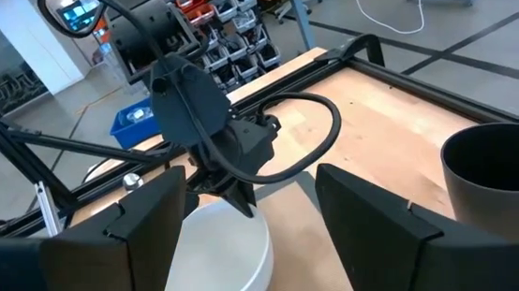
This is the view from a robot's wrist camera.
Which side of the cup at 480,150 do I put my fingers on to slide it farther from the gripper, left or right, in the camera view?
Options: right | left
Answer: left
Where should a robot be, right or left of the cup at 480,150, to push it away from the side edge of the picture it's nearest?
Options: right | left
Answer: right
